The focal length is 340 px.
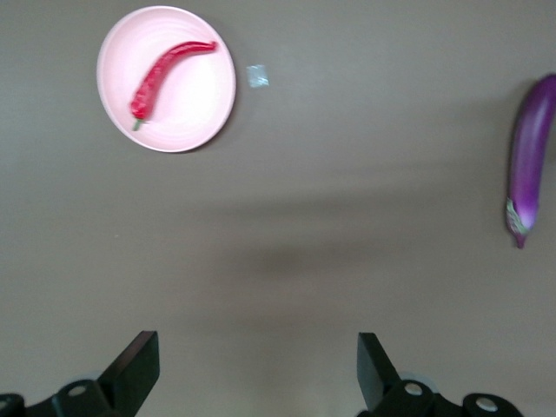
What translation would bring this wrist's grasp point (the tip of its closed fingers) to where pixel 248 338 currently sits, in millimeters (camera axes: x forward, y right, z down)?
(429, -47, 160)

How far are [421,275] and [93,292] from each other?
1.852 feet

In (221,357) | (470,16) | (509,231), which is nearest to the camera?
(470,16)

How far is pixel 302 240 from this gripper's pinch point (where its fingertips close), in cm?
38.3

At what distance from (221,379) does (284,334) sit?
0.500 feet

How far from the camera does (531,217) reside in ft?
1.580

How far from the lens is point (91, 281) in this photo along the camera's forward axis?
0.587 m

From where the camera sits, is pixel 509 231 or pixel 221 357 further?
pixel 221 357

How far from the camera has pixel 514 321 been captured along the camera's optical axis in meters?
0.553

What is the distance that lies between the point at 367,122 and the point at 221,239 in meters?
0.293

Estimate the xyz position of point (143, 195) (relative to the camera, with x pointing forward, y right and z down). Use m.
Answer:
(0.545, -0.222, -0.028)

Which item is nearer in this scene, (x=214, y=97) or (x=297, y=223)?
(x=214, y=97)

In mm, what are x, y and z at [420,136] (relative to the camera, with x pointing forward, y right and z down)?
(496, 206, -112)

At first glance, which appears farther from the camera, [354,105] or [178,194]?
[178,194]

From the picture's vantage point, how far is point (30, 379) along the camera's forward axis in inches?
25.38

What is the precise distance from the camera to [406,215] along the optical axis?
524 millimetres

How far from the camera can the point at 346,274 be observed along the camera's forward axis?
55.3 cm

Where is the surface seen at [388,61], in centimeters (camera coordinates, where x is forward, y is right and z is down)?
(47.6, 15.4, -21.5)

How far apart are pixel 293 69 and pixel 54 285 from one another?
0.551 m

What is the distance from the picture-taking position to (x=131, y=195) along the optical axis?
546 mm

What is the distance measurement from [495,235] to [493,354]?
211 mm

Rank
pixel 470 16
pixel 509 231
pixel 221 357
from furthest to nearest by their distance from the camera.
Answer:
pixel 221 357 → pixel 509 231 → pixel 470 16

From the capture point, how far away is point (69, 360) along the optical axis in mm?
629

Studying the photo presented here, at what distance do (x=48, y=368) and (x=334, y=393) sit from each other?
54.2cm

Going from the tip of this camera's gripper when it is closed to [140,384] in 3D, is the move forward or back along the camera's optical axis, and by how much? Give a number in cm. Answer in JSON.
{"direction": "back", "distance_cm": 3.3}

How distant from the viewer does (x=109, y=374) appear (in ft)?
0.377

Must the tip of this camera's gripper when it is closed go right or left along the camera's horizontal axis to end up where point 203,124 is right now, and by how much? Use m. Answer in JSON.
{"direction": "left", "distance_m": 0.106}
